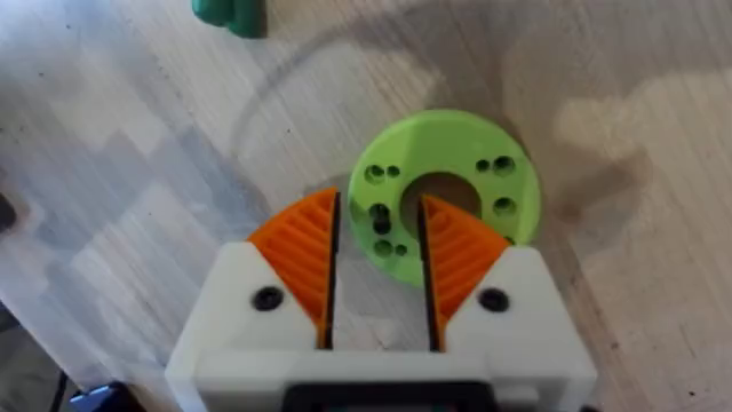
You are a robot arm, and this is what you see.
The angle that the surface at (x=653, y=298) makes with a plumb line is 90°.
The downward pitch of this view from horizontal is 66°.
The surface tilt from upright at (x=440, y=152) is 77°.
